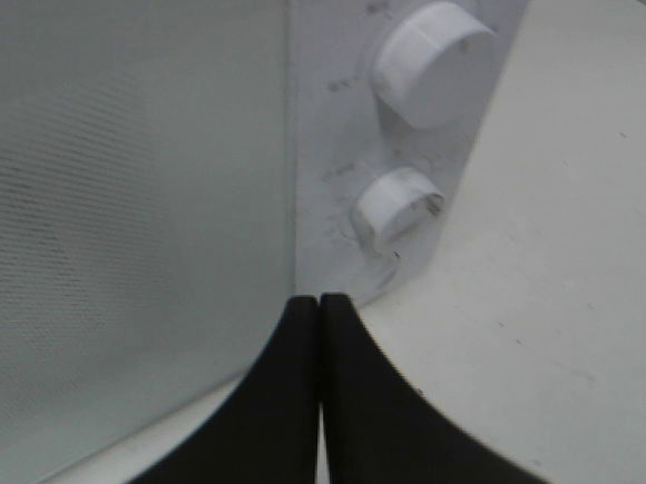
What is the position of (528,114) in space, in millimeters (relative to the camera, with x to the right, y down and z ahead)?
(166, -104, 443)

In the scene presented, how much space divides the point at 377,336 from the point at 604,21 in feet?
1.378

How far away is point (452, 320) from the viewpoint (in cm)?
32.7

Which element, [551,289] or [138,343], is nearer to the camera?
[138,343]

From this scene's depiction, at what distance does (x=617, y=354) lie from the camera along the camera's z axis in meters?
0.318

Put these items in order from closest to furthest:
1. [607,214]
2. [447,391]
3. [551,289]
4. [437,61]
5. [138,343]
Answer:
[437,61]
[138,343]
[447,391]
[551,289]
[607,214]

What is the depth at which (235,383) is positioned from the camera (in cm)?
30.3

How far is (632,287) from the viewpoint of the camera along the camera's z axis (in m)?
0.345

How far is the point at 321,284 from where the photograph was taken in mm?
272

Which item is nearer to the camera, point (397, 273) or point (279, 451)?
point (279, 451)

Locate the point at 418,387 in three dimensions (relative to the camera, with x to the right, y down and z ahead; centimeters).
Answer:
(5.1, 7.8, 30.1)

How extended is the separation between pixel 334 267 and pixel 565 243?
183mm

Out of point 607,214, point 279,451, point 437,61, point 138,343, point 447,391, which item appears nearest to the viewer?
point 279,451

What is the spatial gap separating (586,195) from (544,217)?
41 mm

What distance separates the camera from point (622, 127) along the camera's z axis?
1.431ft

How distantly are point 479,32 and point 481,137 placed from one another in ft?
0.849

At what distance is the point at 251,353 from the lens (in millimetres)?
283

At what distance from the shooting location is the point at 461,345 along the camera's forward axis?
12.51 inches

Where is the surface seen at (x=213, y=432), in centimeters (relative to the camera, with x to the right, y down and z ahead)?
(-1.4, 2.4, 7.3)

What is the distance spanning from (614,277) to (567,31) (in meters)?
0.284

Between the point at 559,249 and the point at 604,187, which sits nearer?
the point at 559,249

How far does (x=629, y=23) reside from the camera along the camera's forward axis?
53.0 cm
